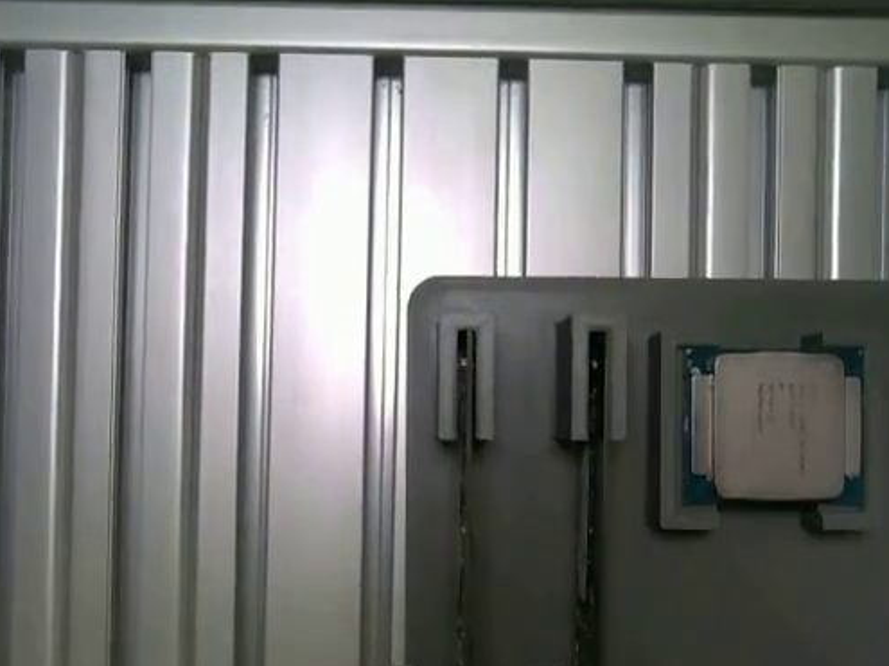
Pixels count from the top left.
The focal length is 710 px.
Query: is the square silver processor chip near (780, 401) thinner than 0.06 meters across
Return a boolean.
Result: true
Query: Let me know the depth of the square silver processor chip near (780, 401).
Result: 20.0 centimeters
